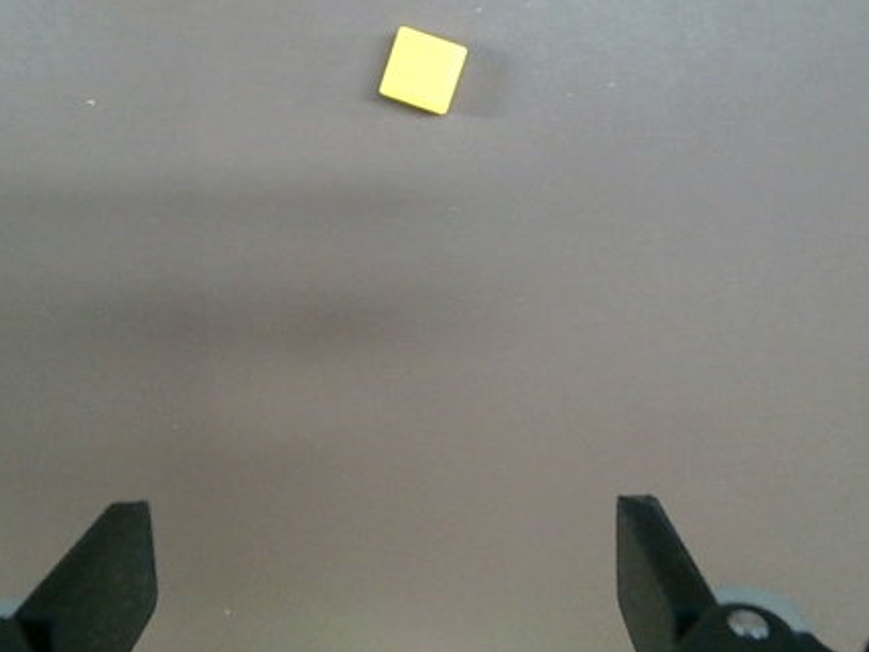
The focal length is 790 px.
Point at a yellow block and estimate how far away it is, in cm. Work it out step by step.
Location: (421, 78)
Endpoints: (388, 59), (457, 82)
Size in pixels = √((457 - 388)² + (82 - 59)²) = 73 px
True size ≈ 5.3 cm
Depth = focal length × true size / size in pixels = 790 × 5.3 / 73 = 57.4 cm
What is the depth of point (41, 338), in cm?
65.8
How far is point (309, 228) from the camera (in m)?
0.628
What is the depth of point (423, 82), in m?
0.574
